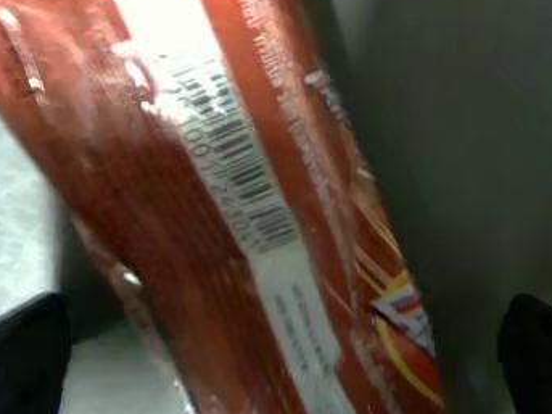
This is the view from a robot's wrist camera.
From the gripper's perspective, how far above or below its aim is the red packet at pixel (198, 169) in centimeters? Answer: 3.4 up
How far left/right must the TCP travel to sit in line with the red packet at pixel (198, 169) in centimeters? Answer: 1.1 left
